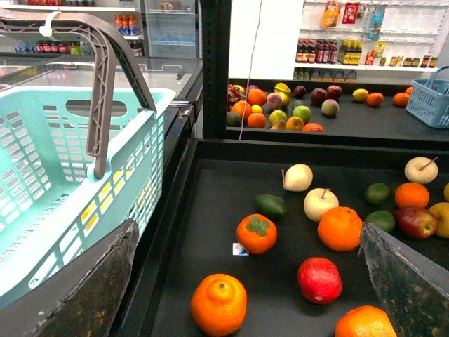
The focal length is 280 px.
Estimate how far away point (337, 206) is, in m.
0.680
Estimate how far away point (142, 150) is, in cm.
36.2
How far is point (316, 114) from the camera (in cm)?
137.4
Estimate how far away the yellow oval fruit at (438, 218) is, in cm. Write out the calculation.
Physical size ≈ 7.9 cm
Endpoints: (438, 203), (438, 236)
Apparent size = 236 − 203 = 33 px
Distance from the camera = focal length × physical size / apparent size = 280 × 7.9 / 33 = 67.0 cm
